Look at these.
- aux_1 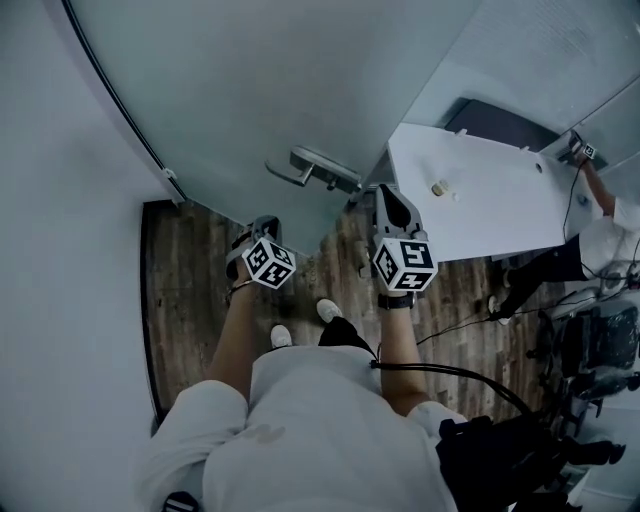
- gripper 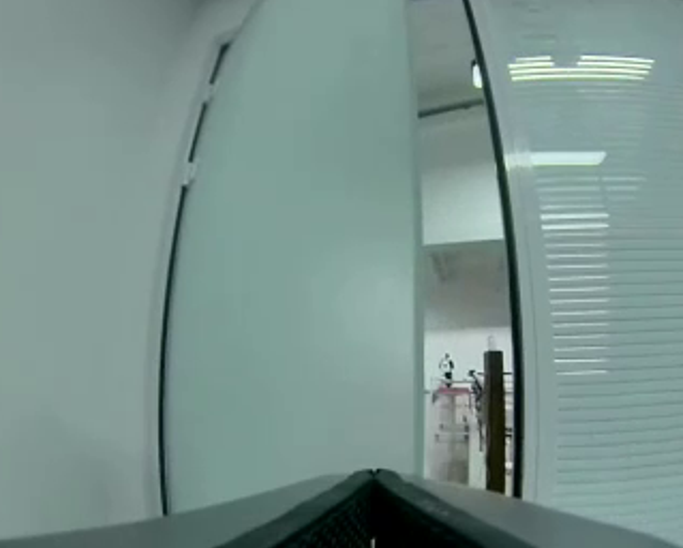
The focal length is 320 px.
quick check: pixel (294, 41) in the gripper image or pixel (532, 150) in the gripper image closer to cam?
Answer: pixel (532, 150) in the gripper image
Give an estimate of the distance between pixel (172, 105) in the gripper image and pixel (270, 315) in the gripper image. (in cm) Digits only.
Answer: 108.5
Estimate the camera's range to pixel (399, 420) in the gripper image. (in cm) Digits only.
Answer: 63.1
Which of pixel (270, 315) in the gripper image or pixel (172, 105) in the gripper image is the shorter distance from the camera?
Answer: pixel (270, 315) in the gripper image
